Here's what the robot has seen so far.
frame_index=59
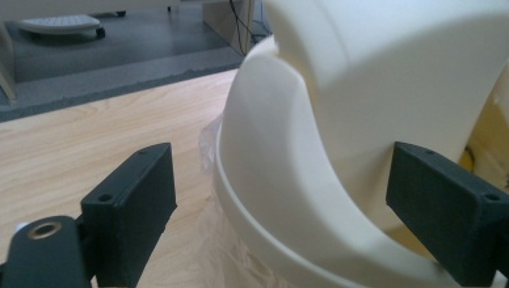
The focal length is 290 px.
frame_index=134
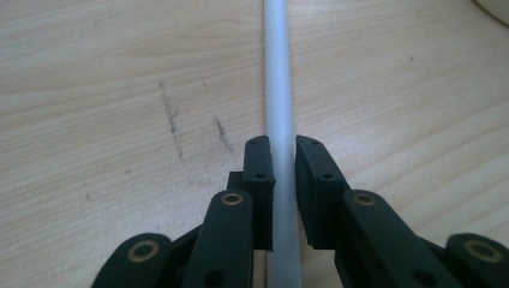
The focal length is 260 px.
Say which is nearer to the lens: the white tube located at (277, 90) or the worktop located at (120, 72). Of the two, the white tube located at (277, 90) and the worktop located at (120, 72), the one nearest the camera is the white tube.
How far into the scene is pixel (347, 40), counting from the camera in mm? The distance from the camera to pixel (347, 40) is 143 mm.
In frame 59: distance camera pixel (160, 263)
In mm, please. The distance between the lens and pixel (160, 263) is 213 mm.
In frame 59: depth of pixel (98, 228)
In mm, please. The range from the camera to pixel (98, 228) is 64 mm.
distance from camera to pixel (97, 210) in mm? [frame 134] Pixel (97, 210) has a depth from the camera of 111 mm.
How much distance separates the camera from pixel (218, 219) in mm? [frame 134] Pixel (218, 219) lies at roughly 63 mm from the camera.
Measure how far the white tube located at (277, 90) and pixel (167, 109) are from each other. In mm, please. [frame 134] The white tube located at (277, 90) and pixel (167, 109) sit about 55 mm from each other.
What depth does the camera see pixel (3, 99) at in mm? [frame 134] Pixel (3, 99) is at a depth of 130 mm.
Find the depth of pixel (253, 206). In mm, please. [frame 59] The camera depth at pixel (253, 206) is 96 mm.
